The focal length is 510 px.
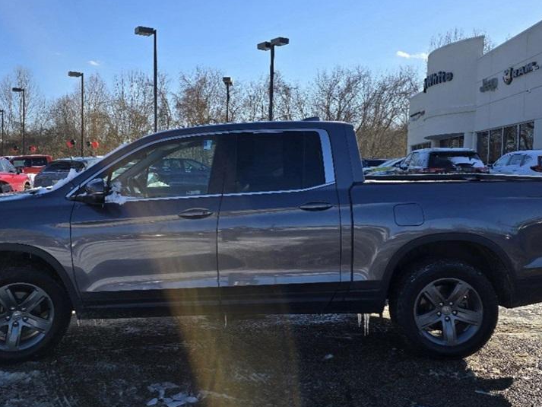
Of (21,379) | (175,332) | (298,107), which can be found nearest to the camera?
(21,379)

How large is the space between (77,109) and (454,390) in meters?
46.2

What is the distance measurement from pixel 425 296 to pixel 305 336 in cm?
119

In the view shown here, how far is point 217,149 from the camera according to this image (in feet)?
13.6

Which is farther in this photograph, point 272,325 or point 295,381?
point 272,325

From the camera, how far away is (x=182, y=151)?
4.17 meters

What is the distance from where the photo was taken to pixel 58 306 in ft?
13.2

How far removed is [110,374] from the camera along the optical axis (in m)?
3.92

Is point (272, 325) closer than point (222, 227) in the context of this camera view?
No

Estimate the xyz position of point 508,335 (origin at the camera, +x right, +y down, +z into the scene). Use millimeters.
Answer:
(2239, 1234, 4927)

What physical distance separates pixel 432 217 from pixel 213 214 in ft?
5.72

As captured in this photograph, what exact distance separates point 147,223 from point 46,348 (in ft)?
4.33

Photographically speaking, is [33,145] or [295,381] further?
[33,145]

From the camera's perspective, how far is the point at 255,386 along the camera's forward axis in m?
3.77

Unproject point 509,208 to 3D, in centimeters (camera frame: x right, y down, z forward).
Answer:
(193, 4, 419)

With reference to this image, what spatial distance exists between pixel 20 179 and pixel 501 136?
81.6 feet

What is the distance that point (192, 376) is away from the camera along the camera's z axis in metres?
3.91

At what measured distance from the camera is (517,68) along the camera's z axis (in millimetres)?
26054

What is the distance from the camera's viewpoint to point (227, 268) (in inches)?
156

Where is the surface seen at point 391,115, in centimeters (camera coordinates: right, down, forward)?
(1316, -972, 5571)

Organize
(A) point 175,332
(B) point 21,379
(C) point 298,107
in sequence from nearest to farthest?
(B) point 21,379 < (A) point 175,332 < (C) point 298,107

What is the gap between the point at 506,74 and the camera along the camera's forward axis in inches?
1059

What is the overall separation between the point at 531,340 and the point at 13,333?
450 cm
